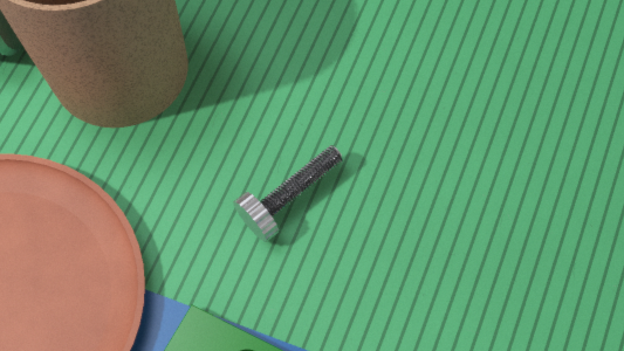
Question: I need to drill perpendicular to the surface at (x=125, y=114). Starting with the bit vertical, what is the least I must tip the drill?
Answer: 88°

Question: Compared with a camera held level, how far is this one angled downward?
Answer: 65°

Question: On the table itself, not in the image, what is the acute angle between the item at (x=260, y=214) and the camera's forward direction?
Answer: 53°

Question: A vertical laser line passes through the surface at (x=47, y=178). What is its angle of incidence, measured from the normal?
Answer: 27°

